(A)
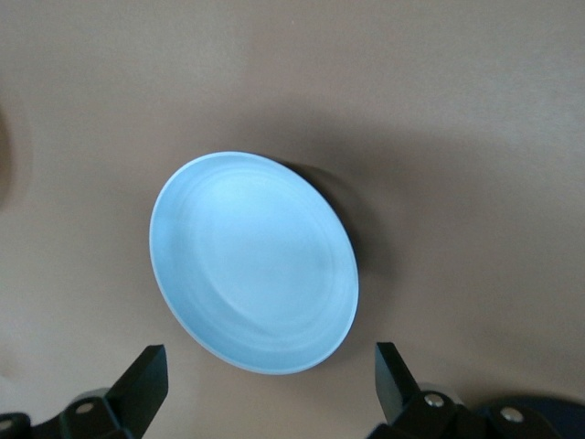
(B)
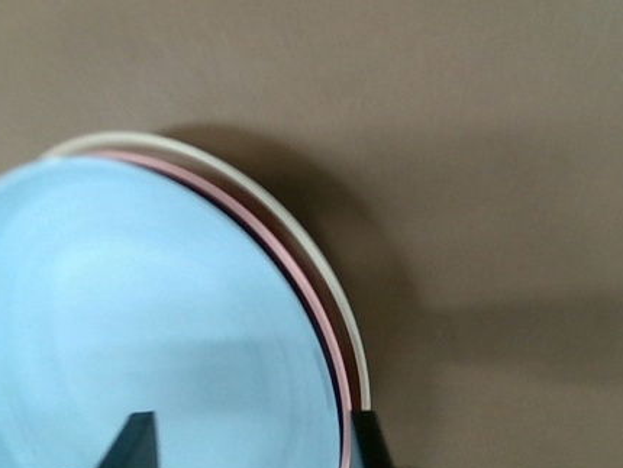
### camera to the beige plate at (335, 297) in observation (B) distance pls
0.192 m

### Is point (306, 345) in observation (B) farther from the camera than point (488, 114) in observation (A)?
No

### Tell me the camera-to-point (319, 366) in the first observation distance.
0.325 m

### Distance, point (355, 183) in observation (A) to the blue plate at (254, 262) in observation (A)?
0.117 m

